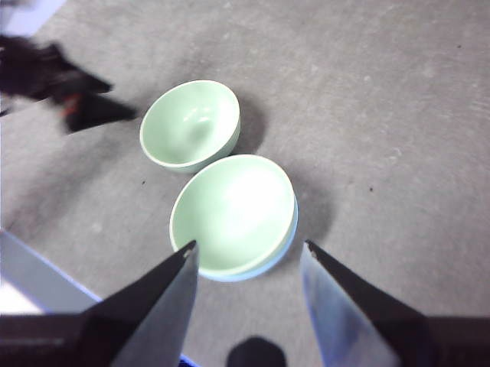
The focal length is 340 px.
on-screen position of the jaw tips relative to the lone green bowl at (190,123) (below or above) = below
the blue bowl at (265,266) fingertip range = 20.2 centimetres
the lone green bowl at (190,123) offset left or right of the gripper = 8.7 centimetres left
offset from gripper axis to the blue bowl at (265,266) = 1.4 centimetres right / 12.1 centimetres down
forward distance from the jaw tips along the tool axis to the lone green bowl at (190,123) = 38.4 centimetres
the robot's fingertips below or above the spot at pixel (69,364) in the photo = above
